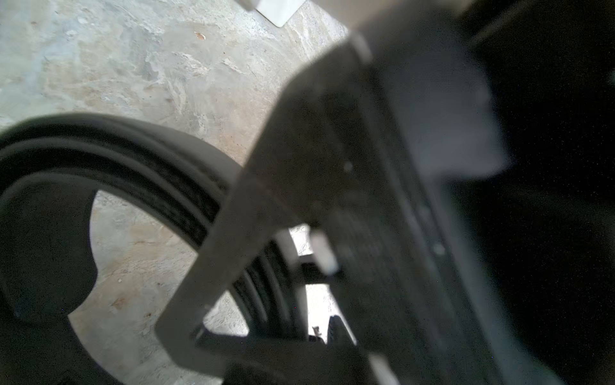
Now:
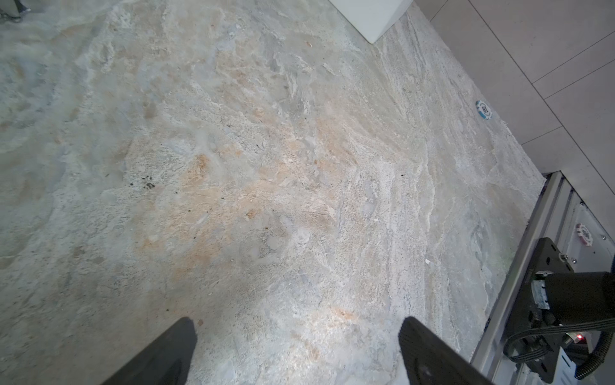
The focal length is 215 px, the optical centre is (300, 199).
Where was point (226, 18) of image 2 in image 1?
[61, 9]
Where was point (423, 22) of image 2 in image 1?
out of view
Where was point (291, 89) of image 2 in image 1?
[178, 102]
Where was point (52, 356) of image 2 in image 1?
out of view
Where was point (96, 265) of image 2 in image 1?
out of view
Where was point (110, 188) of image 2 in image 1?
out of view
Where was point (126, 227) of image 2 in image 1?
out of view
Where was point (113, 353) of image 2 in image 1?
out of view
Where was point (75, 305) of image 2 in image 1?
out of view
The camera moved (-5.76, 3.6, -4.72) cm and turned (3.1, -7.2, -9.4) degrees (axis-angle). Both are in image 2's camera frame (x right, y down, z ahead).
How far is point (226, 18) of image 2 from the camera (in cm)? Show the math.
Match in image 1: (61, 9)
Lens distortion: small, but non-square pixels can throw off triangulation
Depth ≈ 24.8 cm
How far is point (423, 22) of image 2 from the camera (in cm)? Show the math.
Match in image 1: out of view, so can't triangulate
Depth ≈ 43.1 cm
